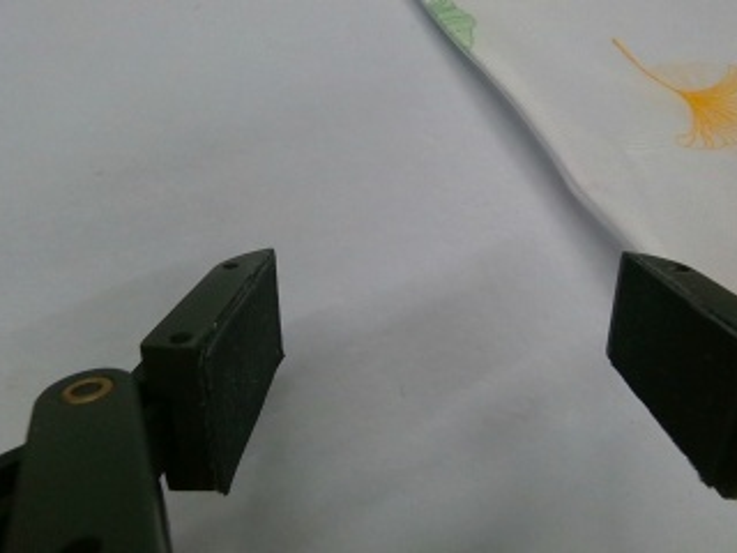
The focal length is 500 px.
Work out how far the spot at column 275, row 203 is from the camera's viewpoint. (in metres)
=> 0.146 metres
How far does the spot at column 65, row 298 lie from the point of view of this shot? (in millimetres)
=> 131 millimetres
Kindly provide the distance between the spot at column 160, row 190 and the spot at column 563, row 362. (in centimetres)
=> 12.4 centimetres
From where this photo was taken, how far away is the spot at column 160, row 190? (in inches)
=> 5.7 inches
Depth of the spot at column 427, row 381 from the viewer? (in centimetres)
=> 13.2 centimetres
